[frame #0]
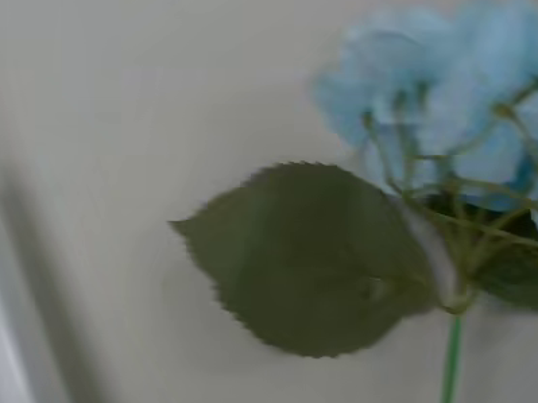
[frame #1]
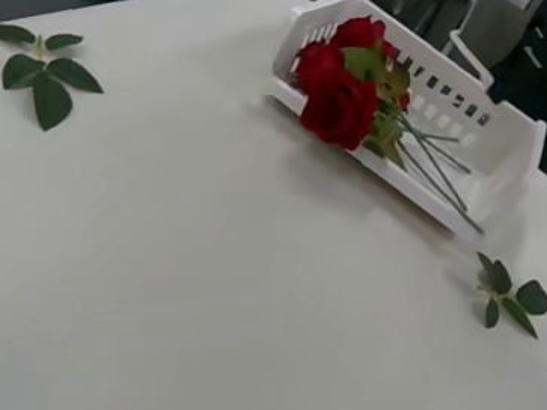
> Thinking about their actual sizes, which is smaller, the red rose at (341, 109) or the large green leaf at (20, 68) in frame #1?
large green leaf
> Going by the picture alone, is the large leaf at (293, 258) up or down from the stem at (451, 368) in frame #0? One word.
up
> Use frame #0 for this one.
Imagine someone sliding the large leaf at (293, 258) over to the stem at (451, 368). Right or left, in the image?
right
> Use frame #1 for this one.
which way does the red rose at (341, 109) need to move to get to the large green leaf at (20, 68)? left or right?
left
